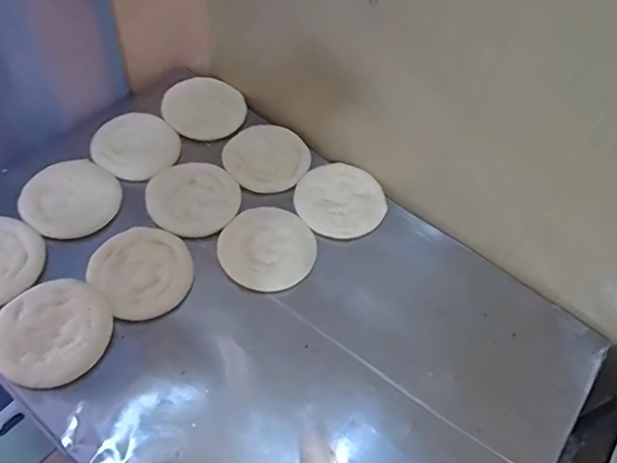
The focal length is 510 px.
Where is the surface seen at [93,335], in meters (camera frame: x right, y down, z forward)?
(-0.293, 0.141, 0.683)

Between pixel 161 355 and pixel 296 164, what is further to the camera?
pixel 296 164

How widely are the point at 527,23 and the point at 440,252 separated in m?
0.358

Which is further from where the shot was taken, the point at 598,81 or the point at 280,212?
the point at 280,212

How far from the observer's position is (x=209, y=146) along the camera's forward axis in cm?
94.3

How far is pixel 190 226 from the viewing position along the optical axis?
0.813 m

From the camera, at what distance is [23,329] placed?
0.675 m

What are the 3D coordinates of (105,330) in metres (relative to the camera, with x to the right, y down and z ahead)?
(-0.280, 0.136, 0.691)

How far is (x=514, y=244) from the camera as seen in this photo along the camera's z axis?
0.771 m

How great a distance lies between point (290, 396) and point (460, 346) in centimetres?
25.7

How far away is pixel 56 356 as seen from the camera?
657 millimetres

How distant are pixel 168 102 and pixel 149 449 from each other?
59.7cm

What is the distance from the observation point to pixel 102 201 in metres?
0.818

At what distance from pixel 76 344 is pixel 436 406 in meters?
0.488

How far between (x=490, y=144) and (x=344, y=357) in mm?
352

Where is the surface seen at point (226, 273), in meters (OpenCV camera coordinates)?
(-0.126, 0.065, 0.776)

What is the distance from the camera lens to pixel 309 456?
0.654 metres

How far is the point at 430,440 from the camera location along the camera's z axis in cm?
65.0

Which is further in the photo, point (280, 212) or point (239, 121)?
point (239, 121)

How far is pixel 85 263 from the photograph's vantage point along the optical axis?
30.09 inches

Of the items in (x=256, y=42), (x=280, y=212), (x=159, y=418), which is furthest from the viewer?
(x=256, y=42)

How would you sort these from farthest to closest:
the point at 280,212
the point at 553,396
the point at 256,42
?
the point at 256,42 → the point at 280,212 → the point at 553,396

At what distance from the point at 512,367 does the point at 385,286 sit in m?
0.209
